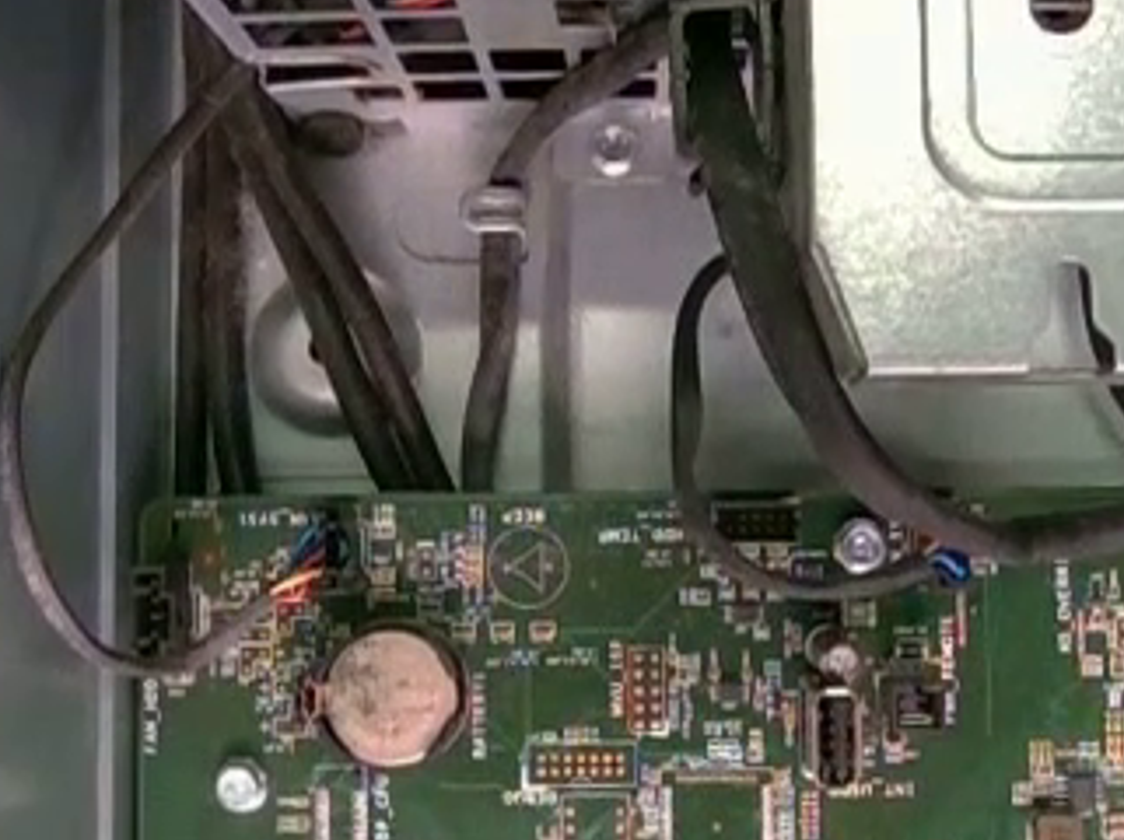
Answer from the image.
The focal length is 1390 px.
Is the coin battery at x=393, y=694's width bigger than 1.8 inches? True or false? False
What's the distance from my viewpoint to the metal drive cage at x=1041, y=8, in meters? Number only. 0.132
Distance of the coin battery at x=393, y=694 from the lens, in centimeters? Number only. 20.5
